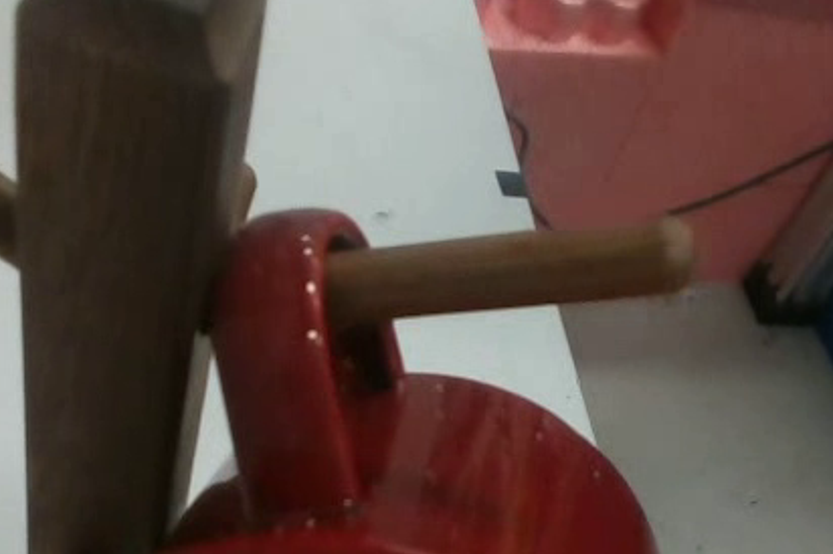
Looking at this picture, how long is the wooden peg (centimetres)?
approx. 4.3 cm

